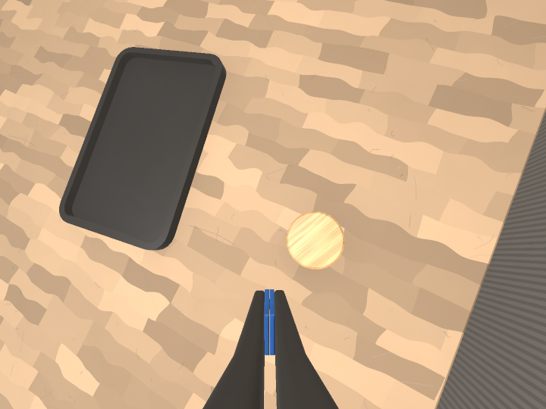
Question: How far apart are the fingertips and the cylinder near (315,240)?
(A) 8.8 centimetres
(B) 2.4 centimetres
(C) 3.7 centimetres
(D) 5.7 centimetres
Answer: A

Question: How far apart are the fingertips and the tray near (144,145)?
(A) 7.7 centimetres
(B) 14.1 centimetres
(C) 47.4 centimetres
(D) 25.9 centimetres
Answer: D

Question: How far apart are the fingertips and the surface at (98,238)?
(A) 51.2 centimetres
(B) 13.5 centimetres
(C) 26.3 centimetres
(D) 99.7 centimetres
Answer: C

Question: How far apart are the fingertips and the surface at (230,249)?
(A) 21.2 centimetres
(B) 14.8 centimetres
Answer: B

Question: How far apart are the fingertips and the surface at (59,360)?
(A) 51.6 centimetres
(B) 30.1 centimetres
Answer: B

